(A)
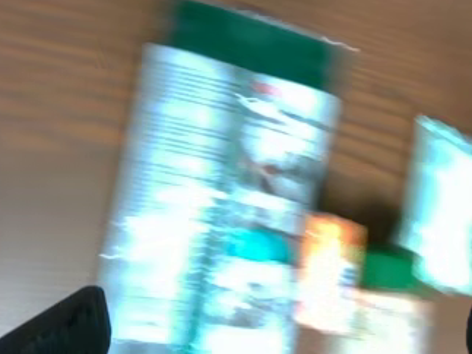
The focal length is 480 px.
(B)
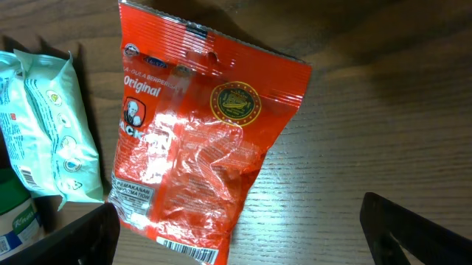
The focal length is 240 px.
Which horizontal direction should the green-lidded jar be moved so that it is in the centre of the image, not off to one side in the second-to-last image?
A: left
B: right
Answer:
A: left
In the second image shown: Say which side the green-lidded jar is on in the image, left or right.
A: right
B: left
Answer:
B: left
